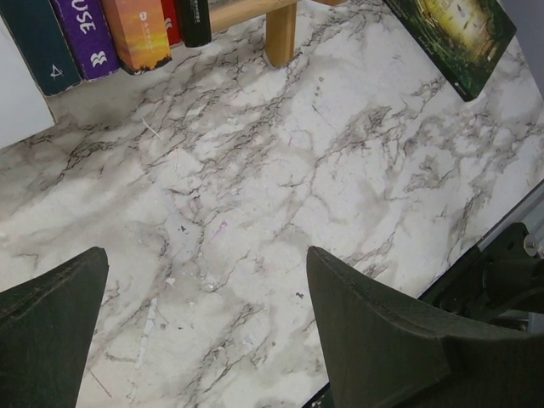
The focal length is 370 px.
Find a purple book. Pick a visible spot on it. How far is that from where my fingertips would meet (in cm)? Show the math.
Where the fingertips would meet: pixel (205, 255), depth: about 14.9 cm
Purple book: pixel (88, 59), depth: about 18.8 cm
Forward = object depth - fingertip depth = 18.8 - 14.9 = 3.9 cm
Right of the fingertips: about -6.2 cm
Down from the fingertips: about -9.5 cm
Straight-line distance = sqrt(forward^2 + right^2 + down^2) = sqrt(3.9^2 + (-6.2)^2 + (-9.5)^2) = 12.0 cm
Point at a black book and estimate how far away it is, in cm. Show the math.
Location: (191, 25)
Opposite edges: (179, 24), (210, 21)
Span in the image = sqrt((210 - 179)^2 + (24 - 21)^2) = 31 px
Physical span: about 1.8 cm
Depth = focal length * physical span / span in the image = 370 * 1.8 / 31 = 21.5 cm
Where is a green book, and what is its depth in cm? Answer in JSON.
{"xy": [461, 30], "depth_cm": 47.7}
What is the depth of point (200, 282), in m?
0.329
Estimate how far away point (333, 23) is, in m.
0.413
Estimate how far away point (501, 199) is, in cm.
49.6
